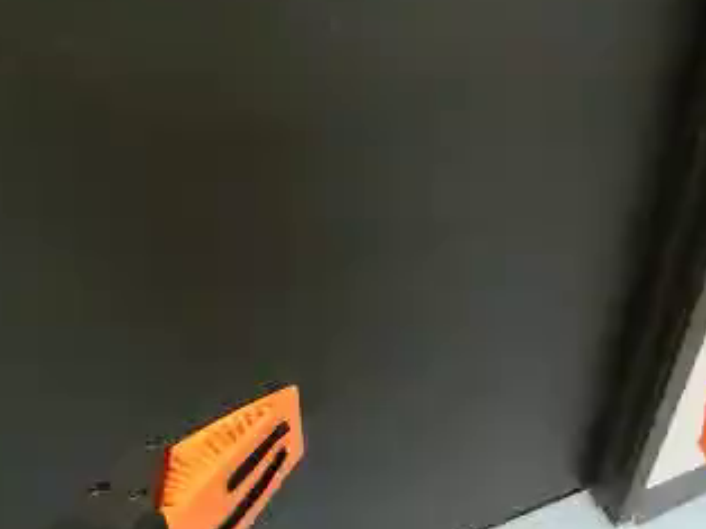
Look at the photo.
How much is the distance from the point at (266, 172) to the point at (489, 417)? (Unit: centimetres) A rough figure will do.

48 cm

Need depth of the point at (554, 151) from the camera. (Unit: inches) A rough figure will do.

20 in

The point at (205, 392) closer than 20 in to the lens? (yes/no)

no

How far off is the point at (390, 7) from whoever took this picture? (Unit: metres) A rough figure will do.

0.40 m

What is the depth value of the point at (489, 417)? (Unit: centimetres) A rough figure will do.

74 cm

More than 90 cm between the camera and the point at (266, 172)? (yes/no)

no

